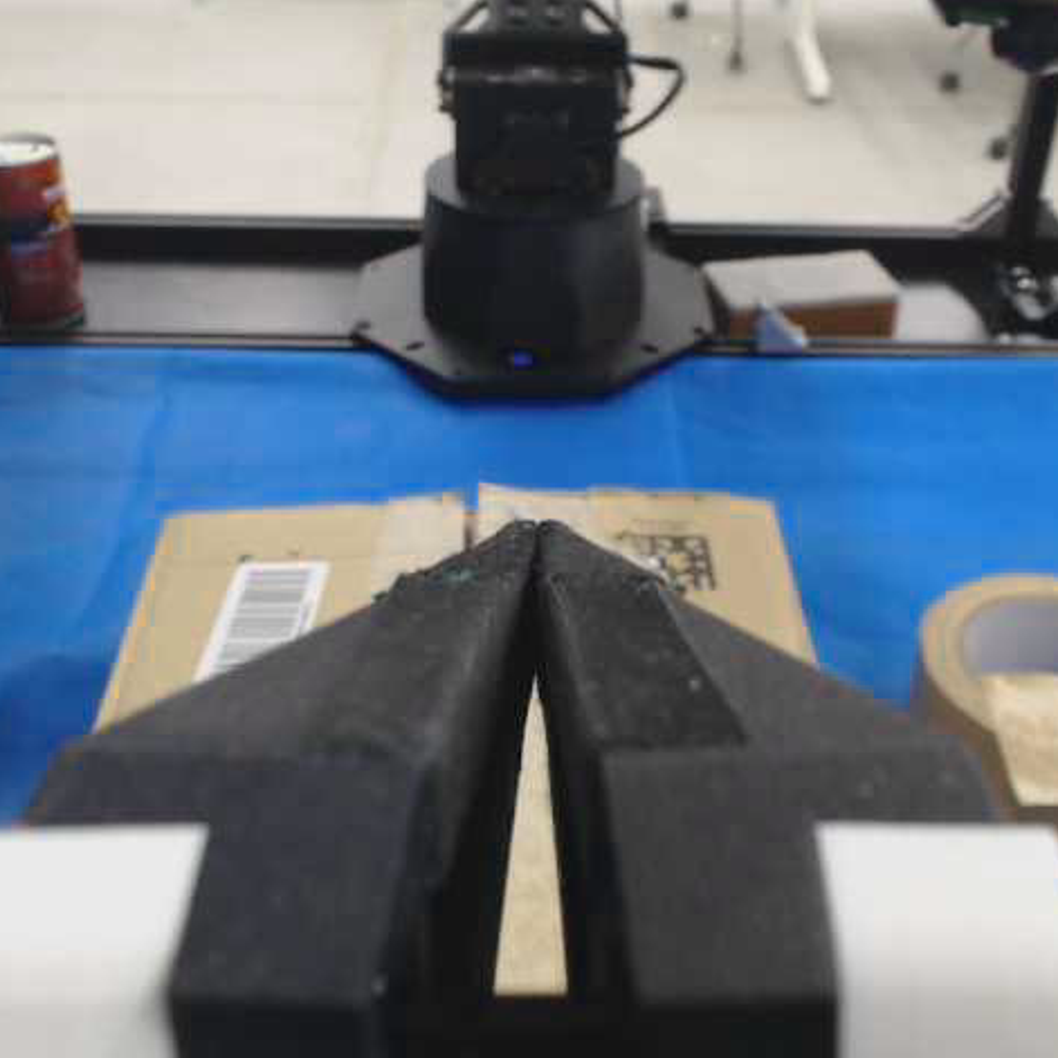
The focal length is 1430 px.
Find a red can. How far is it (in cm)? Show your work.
Pixel: (25, 227)
Opposite edges: (8, 138), (47, 330)
Apparent size = √((47 − 8)² + (330 − 138)²) = 196 px
Real size ≈ 11.3 cm
Depth = focal length × real size ÷ apparent size = 1430 × 11.3 ÷ 196 = 82.4 cm
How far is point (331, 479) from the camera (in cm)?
70.6
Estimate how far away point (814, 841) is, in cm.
6.8
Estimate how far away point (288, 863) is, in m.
0.067
